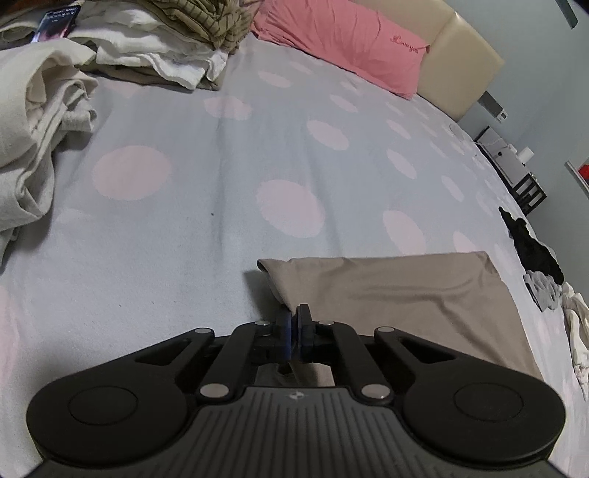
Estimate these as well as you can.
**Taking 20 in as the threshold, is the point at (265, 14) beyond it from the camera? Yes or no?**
Yes.

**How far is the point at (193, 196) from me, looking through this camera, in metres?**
About 0.205 m.

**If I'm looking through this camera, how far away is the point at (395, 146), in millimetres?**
About 474 mm.

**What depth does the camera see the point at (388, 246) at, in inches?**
About 10.9 in.

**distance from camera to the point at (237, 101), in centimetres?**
About 33.5 cm.

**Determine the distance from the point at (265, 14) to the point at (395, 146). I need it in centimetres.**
About 65.3 cm.

